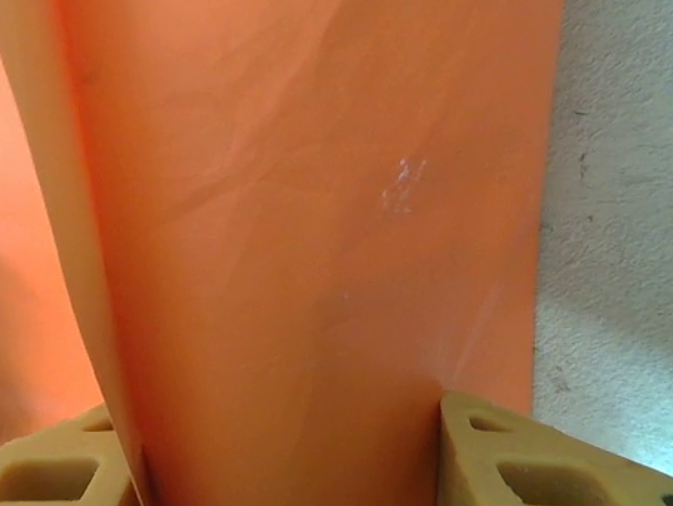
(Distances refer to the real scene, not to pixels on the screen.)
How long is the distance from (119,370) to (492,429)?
0.05 m

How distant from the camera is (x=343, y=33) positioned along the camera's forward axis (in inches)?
2.73

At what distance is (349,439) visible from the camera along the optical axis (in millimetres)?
79

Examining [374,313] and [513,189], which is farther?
[513,189]

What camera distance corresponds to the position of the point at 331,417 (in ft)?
0.25

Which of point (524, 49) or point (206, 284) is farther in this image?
point (524, 49)

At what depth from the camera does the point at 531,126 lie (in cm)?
10.2

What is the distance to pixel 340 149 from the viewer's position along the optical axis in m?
0.07

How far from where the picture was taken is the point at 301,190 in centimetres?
6.9

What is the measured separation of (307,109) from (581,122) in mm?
60

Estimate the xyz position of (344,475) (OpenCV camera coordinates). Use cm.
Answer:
(0.1, 3.0, 8.0)

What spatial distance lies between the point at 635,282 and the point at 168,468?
0.08 metres

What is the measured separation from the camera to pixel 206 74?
61 mm

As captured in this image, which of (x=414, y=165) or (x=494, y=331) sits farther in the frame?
(x=494, y=331)

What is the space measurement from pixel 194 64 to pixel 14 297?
3.69 inches

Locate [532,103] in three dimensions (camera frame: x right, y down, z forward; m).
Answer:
(0.034, -0.026, 0.101)

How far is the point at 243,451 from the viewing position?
0.07m

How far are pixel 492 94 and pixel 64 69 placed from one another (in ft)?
0.21

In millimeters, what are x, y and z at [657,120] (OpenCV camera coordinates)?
(53, -22, 98)

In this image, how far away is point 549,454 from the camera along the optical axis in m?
0.08
